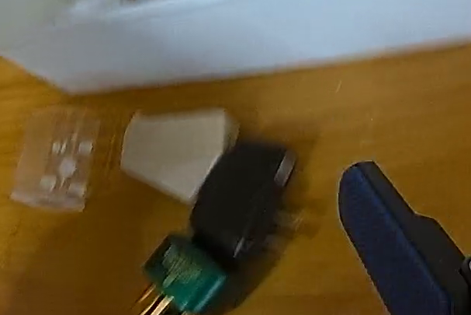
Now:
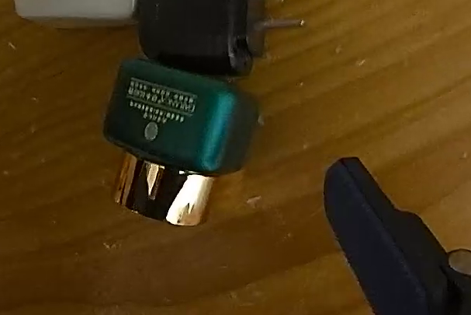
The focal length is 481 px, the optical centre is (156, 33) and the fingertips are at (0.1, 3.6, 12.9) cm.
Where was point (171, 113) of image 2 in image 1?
[183, 275]
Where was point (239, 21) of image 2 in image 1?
[252, 232]
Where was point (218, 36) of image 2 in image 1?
[234, 237]
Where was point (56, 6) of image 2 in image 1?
[146, 173]
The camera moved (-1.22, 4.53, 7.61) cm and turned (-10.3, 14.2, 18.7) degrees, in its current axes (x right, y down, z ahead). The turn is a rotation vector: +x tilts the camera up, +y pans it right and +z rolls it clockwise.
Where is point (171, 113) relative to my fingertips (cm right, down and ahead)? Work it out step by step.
Same point in image 1: (183, 275)
Lens distortion: too large to triangulate
Depth ≈ 12.1 cm
Right of the camera = (x − centre x) × depth / focal length = (171 − 156) × 12.1 / 481 = 0.4 cm
Down from the camera = (y − centre y) × depth / focal length = (113 − 33) × 12.1 / 481 = 2.0 cm
Offset = (right, down, depth) − fingertips = (0.4, 2.0, 12.1) − (0.1, 3.6, 12.9) = (0.3, -1.6, -0.8) cm
Would the fingertips close on that exact spot? maybe
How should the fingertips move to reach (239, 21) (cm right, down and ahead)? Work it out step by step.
Same point in image 1: (252, 232)
Lens distortion: too large to triangulate
Depth ≈ 13.6 cm
Right of the camera = (x − centre x) × depth / focal length = (239 − 156) × 13.6 / 481 = 2.3 cm
Down from the camera = (y − centre y) × depth / focal length = (21 − 33) × 13.6 / 481 = -0.3 cm
Offset = (right, down, depth) − fingertips = (2.3, -0.3, 13.6) − (0.1, 3.6, 12.9) = (2.2, -3.9, 0.7) cm
Would the fingertips close on that exact spot? no
